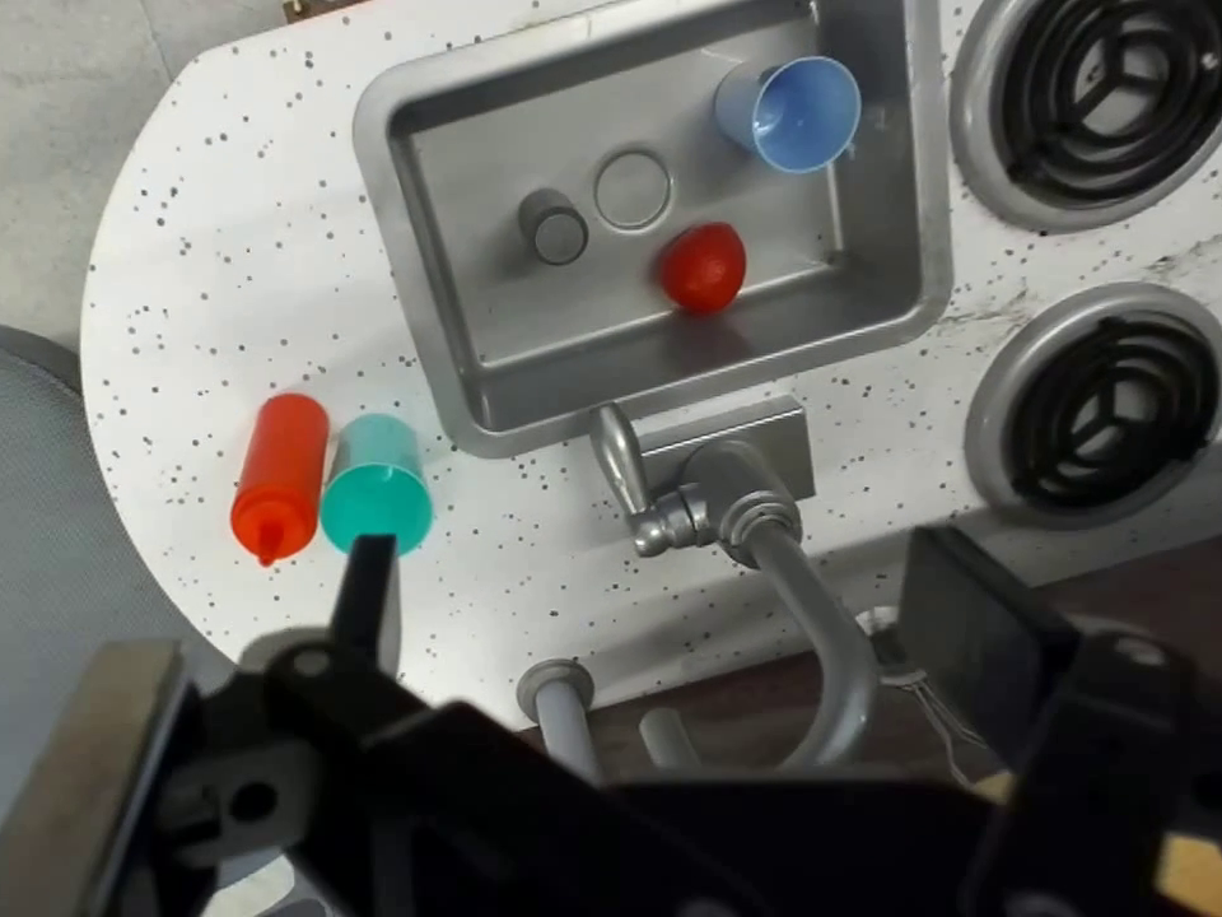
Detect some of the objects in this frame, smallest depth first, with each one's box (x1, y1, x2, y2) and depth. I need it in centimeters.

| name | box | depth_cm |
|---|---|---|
| red squeeze bottle | [230, 394, 328, 567] | 35.5 |
| teal plastic cup | [320, 414, 433, 555] | 38.4 |
| blue plastic cup | [714, 56, 862, 174] | 40.5 |
| metal faucet | [589, 404, 877, 767] | 41.9 |
| red toy tomato | [659, 223, 746, 315] | 46.4 |
| black coil burner | [1006, 317, 1222, 511] | 46.6 |
| metal sink | [354, 0, 952, 457] | 47.1 |

